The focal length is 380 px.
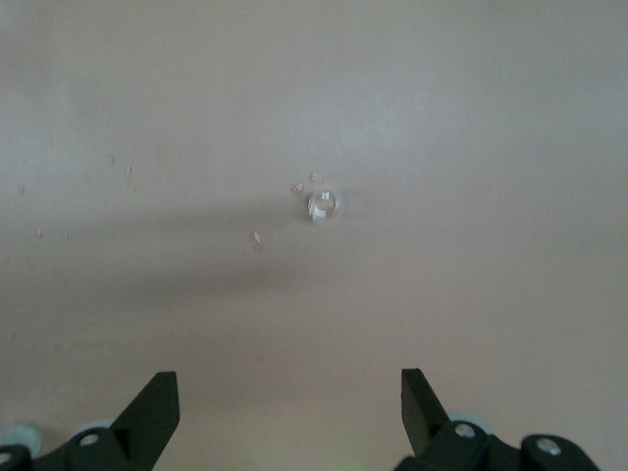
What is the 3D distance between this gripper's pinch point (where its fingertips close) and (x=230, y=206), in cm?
47.5

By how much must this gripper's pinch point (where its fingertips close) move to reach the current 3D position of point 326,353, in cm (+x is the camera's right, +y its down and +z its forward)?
(2.8, 14.6, 50.5)

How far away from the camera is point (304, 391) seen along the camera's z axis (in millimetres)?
683

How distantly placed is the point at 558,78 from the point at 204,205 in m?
0.591

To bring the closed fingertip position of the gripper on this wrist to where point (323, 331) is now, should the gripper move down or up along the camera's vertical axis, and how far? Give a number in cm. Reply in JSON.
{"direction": "down", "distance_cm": 10.4}

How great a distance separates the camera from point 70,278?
0.622 metres

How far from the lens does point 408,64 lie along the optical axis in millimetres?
574

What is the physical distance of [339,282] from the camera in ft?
2.107

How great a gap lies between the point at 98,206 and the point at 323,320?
1.347 ft

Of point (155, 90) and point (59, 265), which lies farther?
point (59, 265)

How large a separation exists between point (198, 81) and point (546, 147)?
556 millimetres

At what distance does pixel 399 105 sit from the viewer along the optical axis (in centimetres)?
58.7

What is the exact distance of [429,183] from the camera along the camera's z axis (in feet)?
2.013

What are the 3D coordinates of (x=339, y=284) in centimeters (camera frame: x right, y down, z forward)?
(3.8, 7.9, 64.3)

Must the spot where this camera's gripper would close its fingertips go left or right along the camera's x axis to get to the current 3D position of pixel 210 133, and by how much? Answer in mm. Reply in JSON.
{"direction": "left", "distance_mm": 152}

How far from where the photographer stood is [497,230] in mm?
634

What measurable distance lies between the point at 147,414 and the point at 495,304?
656 mm

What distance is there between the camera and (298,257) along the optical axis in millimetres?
630

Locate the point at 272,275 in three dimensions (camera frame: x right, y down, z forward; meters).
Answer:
(-0.073, 0.064, 0.634)

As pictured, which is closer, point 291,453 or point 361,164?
point 361,164

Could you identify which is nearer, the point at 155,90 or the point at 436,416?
the point at 436,416

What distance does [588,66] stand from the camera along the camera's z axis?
0.584 metres

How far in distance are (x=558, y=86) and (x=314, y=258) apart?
0.471 metres

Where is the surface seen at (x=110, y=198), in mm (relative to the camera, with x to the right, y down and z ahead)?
(-326, -61, 598)

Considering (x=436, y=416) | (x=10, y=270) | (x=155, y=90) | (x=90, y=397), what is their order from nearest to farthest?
(x=436, y=416) → (x=155, y=90) → (x=10, y=270) → (x=90, y=397)

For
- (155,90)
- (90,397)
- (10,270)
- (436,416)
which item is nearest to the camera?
(436,416)

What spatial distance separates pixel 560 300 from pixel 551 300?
1.6 cm
